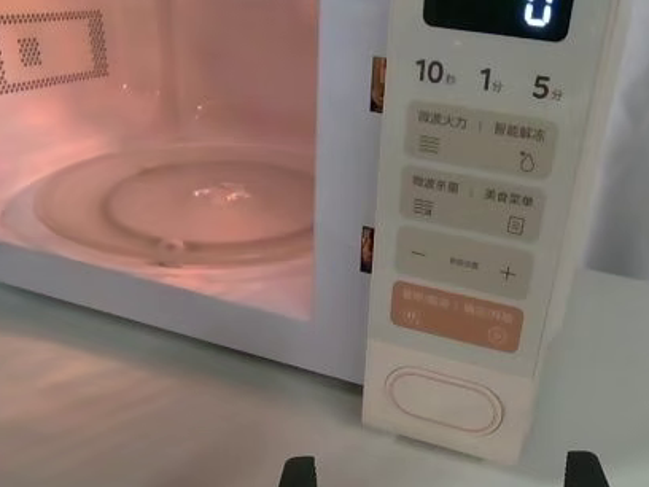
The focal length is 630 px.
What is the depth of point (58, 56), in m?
0.481
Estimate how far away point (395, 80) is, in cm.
23.9
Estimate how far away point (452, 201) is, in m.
0.251
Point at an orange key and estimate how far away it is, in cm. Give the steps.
Pixel: (458, 317)
Endpoints: (391, 302), (520, 331)
Span in pixels = sqrt((520 - 391)^2 + (331 - 302)^2) = 132 px
True span ≈ 5.8 cm
Distance from the camera = focal length * true span / span in pixels = 630 * 5.8 / 132 = 27.7 cm
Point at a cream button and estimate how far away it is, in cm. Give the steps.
Pixel: (444, 398)
Endpoints: (384, 385), (502, 415)
Span in pixels = sqrt((502 - 384)^2 + (415 - 385)^2) = 122 px
True span ≈ 5.7 cm
Distance from the camera = focal length * true span / span in pixels = 630 * 5.7 / 122 = 29.4 cm
